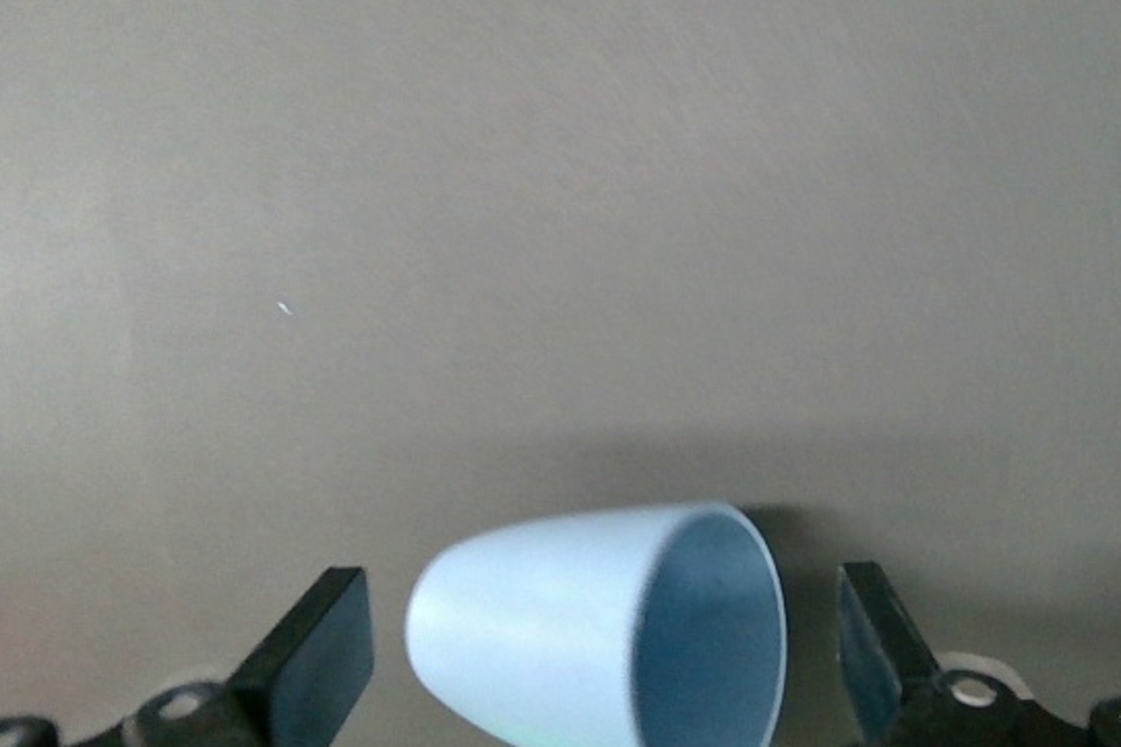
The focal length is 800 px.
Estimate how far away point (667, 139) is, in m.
0.256
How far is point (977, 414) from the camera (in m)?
0.216
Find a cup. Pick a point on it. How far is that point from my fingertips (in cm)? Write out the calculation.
Where the fingertips would meet: at (607, 616), depth ≈ 16.4 cm
Cup: at (607, 640), depth ≈ 19.3 cm
Ahead = object depth - fingertip depth = 19.3 - 16.4 = 2.9 cm
Right of the fingertips ≈ -0.2 cm
Down from the fingertips ≈ 1.7 cm
Total distance = √(ahead² + right² + down²) = √(2.9² + (-0.2)² + 1.7²) = 3.4 cm
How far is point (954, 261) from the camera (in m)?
0.215
